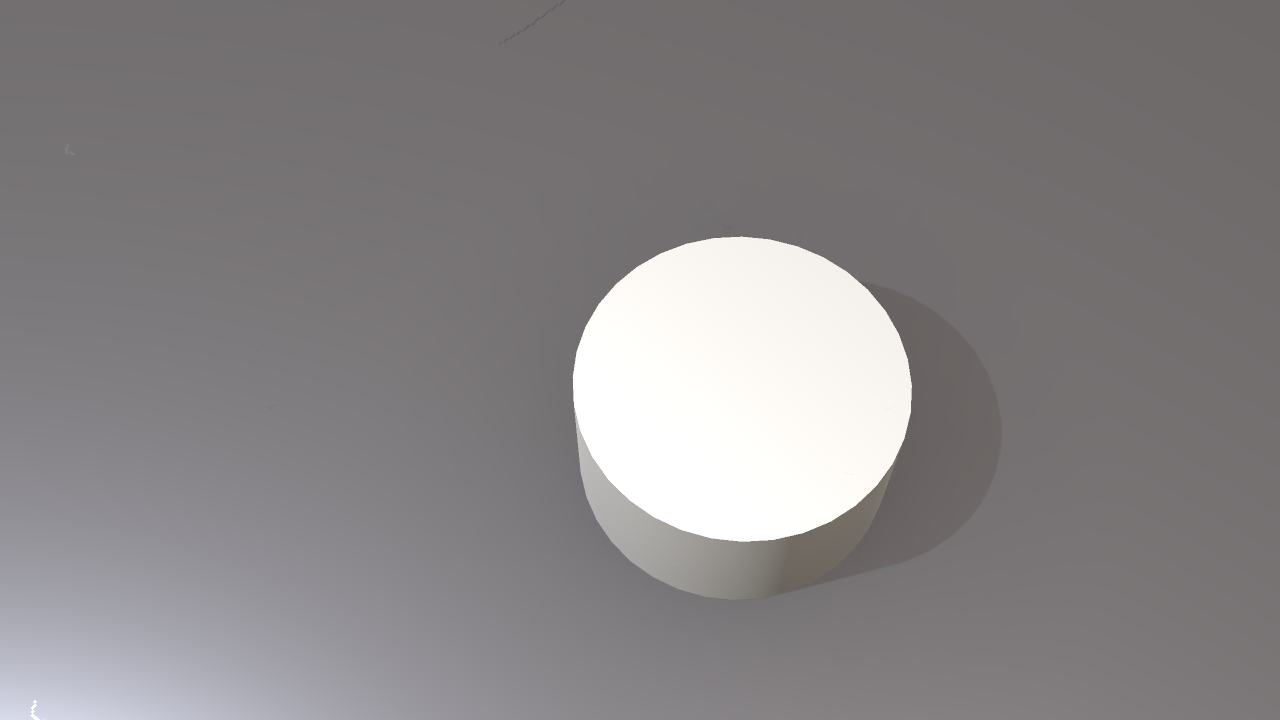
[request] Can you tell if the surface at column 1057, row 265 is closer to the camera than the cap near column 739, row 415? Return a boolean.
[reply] False
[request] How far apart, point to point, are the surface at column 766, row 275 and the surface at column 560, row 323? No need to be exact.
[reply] ~4 cm
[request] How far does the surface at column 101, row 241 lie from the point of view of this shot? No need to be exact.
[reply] ~28 cm
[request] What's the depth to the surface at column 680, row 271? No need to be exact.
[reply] ~25 cm
